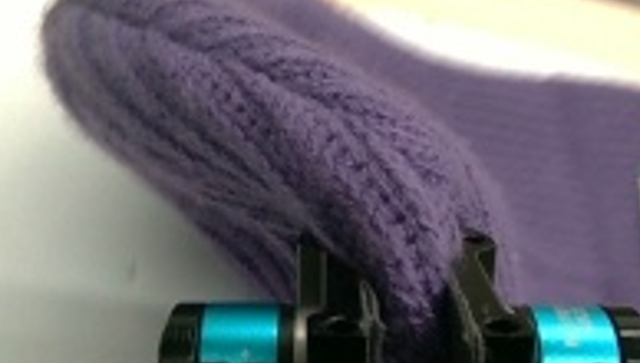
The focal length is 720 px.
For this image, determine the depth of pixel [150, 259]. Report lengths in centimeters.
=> About 20.3 cm from the camera.
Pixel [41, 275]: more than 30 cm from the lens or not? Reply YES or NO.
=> NO
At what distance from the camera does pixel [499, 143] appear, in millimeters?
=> Looks like 264 mm.
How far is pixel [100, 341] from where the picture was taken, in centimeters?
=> Pixel [100, 341] sits about 18.5 cm away.
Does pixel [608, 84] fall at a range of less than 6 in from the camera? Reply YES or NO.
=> NO
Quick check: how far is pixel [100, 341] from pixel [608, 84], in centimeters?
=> Best guess: 22.1 cm.
